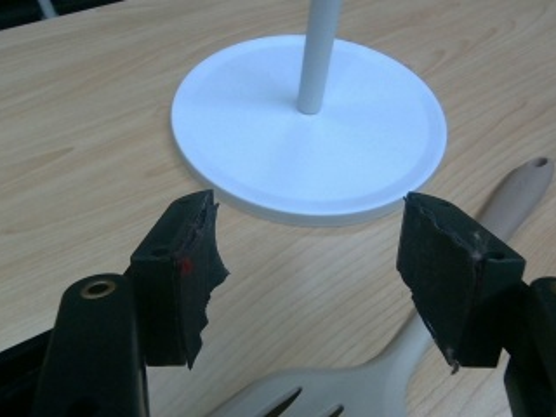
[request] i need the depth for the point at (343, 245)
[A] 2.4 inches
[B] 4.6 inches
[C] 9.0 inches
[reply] C
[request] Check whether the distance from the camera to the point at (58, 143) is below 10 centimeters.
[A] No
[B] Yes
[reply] A
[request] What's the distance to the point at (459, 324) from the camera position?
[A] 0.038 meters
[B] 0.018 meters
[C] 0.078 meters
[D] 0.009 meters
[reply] C
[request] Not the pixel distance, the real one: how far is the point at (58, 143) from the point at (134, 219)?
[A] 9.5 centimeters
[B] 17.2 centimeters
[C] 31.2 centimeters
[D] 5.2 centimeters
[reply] A
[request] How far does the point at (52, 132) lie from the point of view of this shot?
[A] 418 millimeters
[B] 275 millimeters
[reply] B
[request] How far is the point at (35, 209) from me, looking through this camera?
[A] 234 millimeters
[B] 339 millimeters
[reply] A
